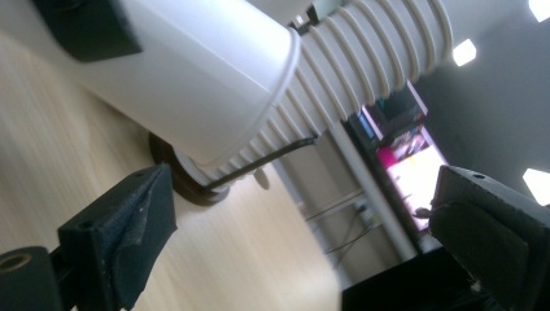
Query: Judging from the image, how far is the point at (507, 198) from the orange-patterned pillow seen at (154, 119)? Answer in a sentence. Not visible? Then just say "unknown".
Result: unknown
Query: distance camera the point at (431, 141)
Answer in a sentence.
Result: The depth is 182.9 centimeters.
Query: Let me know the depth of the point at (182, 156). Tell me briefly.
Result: Close to 25.4 centimeters.
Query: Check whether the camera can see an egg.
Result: no
